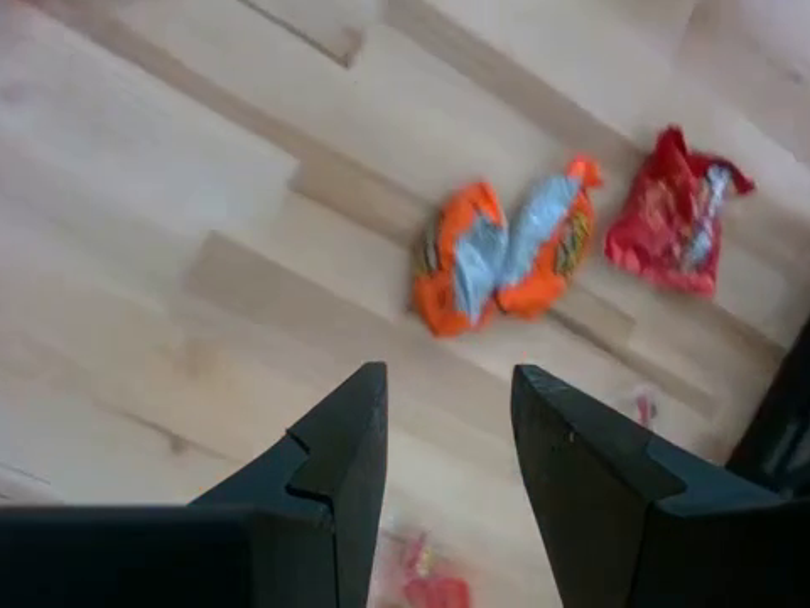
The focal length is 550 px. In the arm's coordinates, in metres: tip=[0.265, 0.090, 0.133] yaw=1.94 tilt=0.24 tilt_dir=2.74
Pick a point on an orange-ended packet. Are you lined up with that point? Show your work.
Orange-ended packet: at (552, 233)
Where the gripper would land: (382, 282)
Error right in the image ≈ 0.076 m
Error up in the image ≈ 0.022 m
Image right, in the arm's axes = (cos(yaw), sin(yaw)) = (cos(1.94), sin(1.94)) = (-0.361, 0.933)
Image up, in the arm's axes = (-sin(yaw), cos(yaw)) = (-0.933, -0.361)
Move = error right * image right + error up * image up = 0.076 * (-0.361, 0.933) + 0.022 * (-0.933, -0.361) = (-0.048, 0.063) m
Target = tip + move = (0.265, 0.090) + (-0.048, 0.063) = (0.217, 0.153) m
Length of the move = sqrt((-0.048)^2 + 0.063^2) = 0.079 m
Lined up (within 0.02 m)? 0.079 >= 0.02, so no
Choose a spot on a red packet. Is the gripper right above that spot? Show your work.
Red packet: at (664, 235)
Where the gripper would land: (382, 282)
Error right in the image ≈ 0.136 m
Error up in the image ≈ 0.020 m
Image right, in the arm's axes = (cos(yaw), sin(yaw)) = (cos(1.94), sin(1.94)) = (-0.361, 0.933)
Image up, in the arm's axes = (-sin(yaw), cos(yaw)) = (-0.933, -0.361)
Move = error right * image right + error up * image up = 0.136 * (-0.361, 0.933) + 0.020 * (-0.933, -0.361) = (-0.068, 0.120) m
Target = tip + move = (0.265, 0.090) + (-0.068, 0.120) = (0.197, 0.210) m
Length of the move = sqrt((-0.068)^2 + 0.120^2) = 0.138 m
Lined up (within 0.02 m)? 0.138 >= 0.02, so no
